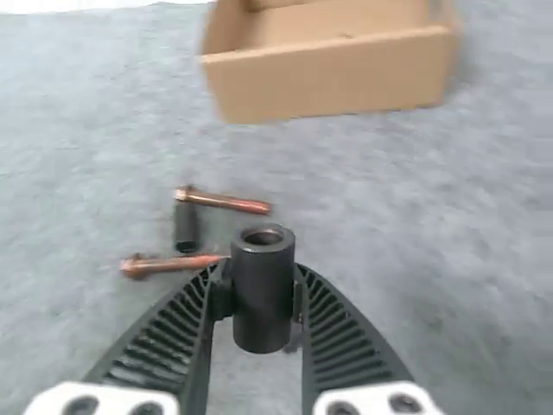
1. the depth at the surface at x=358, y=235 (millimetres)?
It's roughly 268 mm from the lens.
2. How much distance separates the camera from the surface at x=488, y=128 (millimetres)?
The camera is 298 mm from the surface at x=488, y=128.
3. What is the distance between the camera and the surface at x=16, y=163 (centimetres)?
37.9 cm or so.
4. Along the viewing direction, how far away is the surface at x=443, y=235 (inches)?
Roughly 10.1 in.
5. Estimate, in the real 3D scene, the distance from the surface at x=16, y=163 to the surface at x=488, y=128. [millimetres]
Around 424 mm.
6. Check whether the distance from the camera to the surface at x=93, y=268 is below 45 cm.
Yes.
